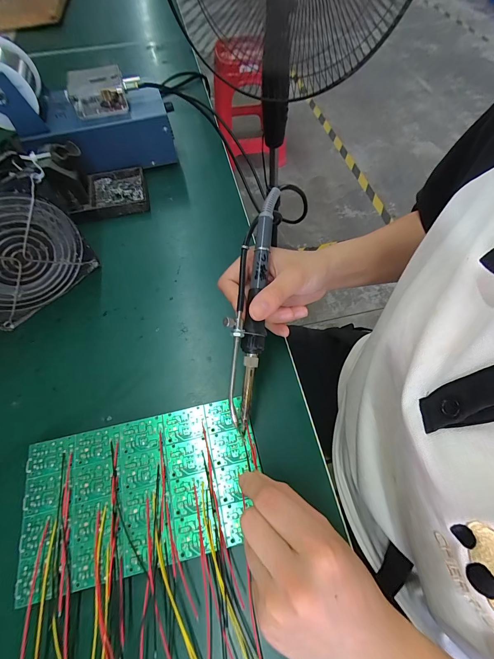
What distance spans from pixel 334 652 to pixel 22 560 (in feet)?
0.672

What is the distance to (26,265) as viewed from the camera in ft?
0.946

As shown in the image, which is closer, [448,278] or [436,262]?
[448,278]

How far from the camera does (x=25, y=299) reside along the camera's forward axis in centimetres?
30.7

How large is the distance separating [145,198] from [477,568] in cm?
45.8

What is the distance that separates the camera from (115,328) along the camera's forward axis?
313 mm

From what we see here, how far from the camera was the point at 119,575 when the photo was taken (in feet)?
0.669

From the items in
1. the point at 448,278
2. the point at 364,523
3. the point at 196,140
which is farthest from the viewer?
the point at 196,140

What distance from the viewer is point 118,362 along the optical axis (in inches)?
11.55

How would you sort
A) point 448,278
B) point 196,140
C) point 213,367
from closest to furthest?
point 448,278 → point 213,367 → point 196,140

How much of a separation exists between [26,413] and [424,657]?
0.333 metres

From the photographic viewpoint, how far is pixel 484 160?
21.4 centimetres

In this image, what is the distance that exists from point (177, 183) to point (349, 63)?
417 mm

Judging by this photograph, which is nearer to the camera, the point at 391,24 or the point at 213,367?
the point at 213,367

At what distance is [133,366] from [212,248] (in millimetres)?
169

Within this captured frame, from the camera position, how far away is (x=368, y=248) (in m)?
0.315

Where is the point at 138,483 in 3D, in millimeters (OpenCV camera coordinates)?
(-82, 116, 231)

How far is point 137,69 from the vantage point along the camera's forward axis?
2.295 feet

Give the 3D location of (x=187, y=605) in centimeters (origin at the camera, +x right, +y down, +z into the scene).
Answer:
(-3.9, 18.0, 19.9)

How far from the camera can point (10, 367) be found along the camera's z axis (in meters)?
0.295

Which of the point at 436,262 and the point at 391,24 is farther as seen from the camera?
the point at 391,24

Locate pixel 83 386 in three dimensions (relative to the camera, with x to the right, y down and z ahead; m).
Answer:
(-0.151, 0.053, 0.283)

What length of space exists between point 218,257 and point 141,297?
0.101m
